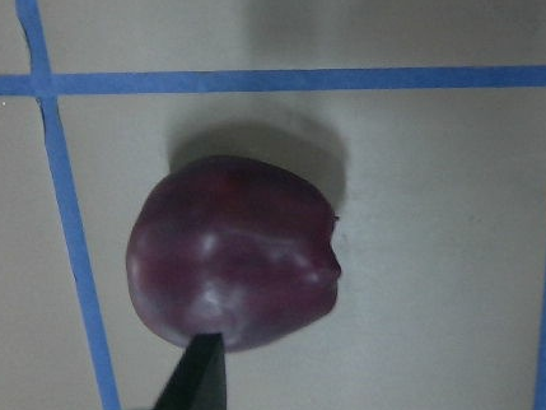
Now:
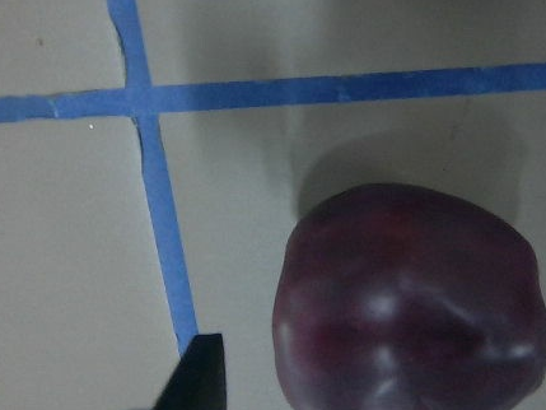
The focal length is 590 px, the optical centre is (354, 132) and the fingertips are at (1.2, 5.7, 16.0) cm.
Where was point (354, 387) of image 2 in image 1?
[182, 301]
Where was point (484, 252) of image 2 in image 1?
[290, 206]
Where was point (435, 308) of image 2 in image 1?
[245, 245]
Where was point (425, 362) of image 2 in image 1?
[236, 283]
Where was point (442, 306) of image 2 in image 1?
[250, 243]
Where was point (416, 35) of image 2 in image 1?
[256, 42]
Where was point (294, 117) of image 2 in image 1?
[164, 102]
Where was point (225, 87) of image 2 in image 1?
[109, 77]
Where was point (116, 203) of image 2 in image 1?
[24, 165]
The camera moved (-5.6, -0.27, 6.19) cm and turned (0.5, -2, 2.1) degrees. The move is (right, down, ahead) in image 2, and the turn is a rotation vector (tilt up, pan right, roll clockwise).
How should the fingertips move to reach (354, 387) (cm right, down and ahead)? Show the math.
In image 1: (182, 301)
Lens distortion: small
Corrected for the turn = (182, 301) rotated by (-0.5, 2, -2.1) degrees = (210, 311)
Disparity in x = 210 - 354 = -144 px
Pixels from centre = 210 - 354 = -144 px
Depth = (focal length · move right - pixels from centre · move ahead) / disparity = (590 · (-5.6) - (-144) · 6.19) / (-144) = (-3304 - (-891.36)) / (-144) = -2412.64 / (-144) = 16.8 cm
Right of the camera = (x - centre x) · depth / focal length = (354 - 354) · 16.8 / 590 = 0.0 cm
Down from the camera = (y - centre y) · depth / focal length = (387 - 132) · 16.8 / 590 = 7.3 cm
Offset = (right, down, depth) - fingertips = (0.0, 7.3, 16.8) - (1.2, 5.7, 16.0) = (-1.2, 1.6, 0.8) cm
Would closing now pinch that exact spot? maybe
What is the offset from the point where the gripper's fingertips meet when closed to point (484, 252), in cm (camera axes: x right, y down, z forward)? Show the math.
In image 1: (290, 206)
Lens distortion: small
Corrected for the turn = (290, 206) rotated by (-0.5, 2, -2.1) degrees = (314, 213)
Disparity in x = 314 - 484 = -170 px
Pixels from centre = 314 - 354 = -40 px
Depth = (focal length · move right - pixels from centre · move ahead) / disparity = (590 · (-5.6) - (-40) · 6.19) / (-170) = (-3304 - (-247.6)) / (-170) = -3056.4 / (-170) = 18.0 cm
Right of the camera = (x - centre x) · depth / focal length = (484 - 354) · 18.0 / 590 = 4.0 cm
Down from the camera = (y - centre y) · depth / focal length = (252 - 132) · 18.0 / 590 = 3.7 cm
Offset = (right, down, depth) - fingertips = (4.0, 3.7, 18.0) - (1.2, 5.7, 16.0) = (2.8, -2.0, 2.0) cm
Would closing now pinch that exact spot? no
